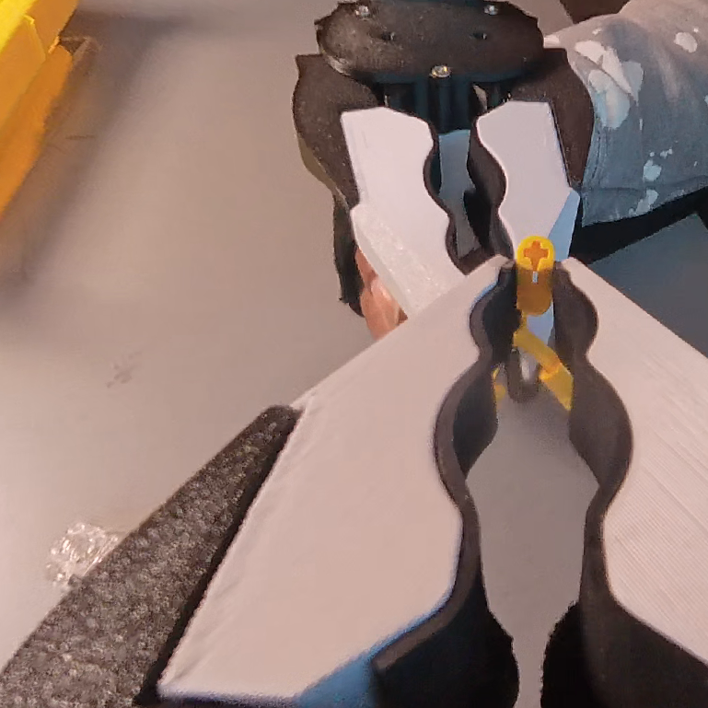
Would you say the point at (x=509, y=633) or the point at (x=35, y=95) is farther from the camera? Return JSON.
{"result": "point at (x=35, y=95)"}

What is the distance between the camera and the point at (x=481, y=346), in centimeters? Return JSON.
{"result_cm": 10.9}

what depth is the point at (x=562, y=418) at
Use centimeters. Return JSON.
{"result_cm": 33.2}

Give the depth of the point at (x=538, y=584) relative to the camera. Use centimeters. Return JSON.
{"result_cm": 28.7}

